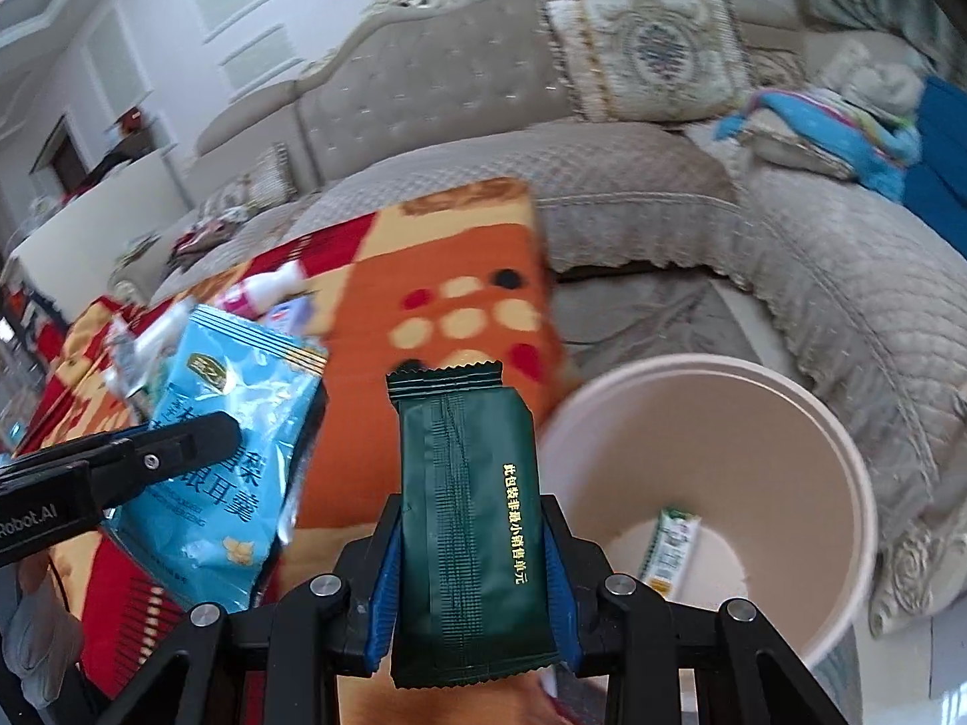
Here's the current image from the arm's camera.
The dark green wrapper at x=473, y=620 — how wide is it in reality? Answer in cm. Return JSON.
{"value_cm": 3.6}

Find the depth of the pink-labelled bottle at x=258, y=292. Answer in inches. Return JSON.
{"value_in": 16.3}

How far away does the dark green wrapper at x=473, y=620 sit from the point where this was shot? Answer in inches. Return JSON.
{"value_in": 3.6}

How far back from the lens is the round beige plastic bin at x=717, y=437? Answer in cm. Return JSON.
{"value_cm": 32.8}

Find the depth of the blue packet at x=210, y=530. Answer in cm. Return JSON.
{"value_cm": 12.7}

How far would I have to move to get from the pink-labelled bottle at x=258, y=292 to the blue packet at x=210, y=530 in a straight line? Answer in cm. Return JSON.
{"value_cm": 36.3}

